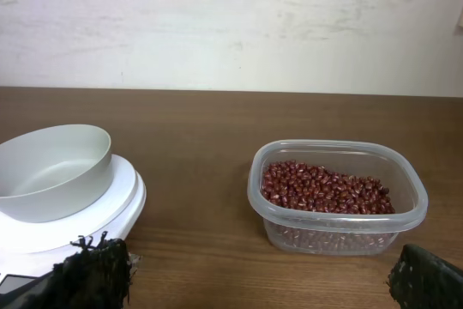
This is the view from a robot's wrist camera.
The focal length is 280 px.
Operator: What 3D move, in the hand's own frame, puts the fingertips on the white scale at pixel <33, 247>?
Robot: 21.1 cm left, 10.9 cm down, 11.8 cm forward
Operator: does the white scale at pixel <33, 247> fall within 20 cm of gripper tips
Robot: no
